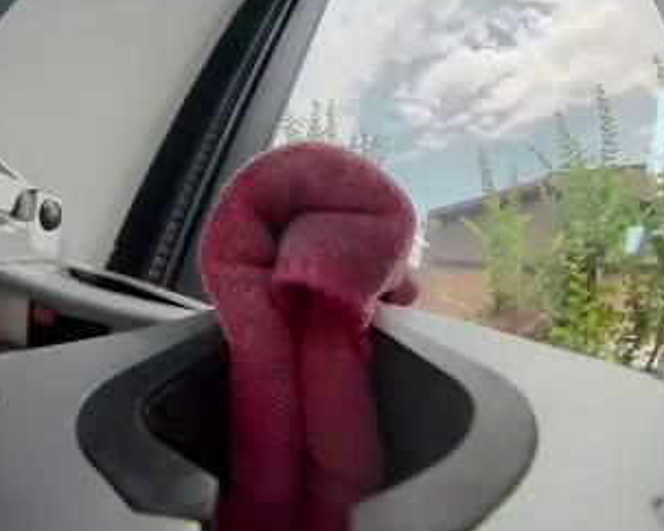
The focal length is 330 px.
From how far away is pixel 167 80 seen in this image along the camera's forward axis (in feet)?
1.123

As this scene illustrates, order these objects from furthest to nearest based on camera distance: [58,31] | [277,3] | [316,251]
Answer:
[277,3] > [58,31] > [316,251]

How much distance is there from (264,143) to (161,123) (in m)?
0.139

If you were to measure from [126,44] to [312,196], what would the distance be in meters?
0.387

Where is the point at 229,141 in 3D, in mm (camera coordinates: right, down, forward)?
(-131, -149, 383)

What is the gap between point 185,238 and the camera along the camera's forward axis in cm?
36.4

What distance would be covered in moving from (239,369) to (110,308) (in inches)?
2.56

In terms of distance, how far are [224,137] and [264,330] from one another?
1.168ft

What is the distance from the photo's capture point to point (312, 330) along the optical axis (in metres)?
0.091

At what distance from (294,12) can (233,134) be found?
0.247 metres

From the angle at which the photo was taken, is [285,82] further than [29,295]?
Yes

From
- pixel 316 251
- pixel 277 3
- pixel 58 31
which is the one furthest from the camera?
pixel 277 3

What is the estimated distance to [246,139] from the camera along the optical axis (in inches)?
15.78

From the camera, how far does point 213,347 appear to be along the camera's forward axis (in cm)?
8.6

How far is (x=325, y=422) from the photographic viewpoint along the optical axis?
0.094 metres

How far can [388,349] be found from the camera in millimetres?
90

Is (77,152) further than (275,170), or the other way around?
(77,152)

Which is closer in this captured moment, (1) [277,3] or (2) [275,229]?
(2) [275,229]

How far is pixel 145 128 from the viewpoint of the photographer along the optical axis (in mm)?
339

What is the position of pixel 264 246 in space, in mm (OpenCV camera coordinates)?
(-18, -5, 90)

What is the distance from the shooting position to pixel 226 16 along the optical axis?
0.377m

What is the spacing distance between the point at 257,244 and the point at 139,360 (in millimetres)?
41

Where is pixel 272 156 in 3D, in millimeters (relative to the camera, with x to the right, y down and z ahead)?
(-17, -30, 89)
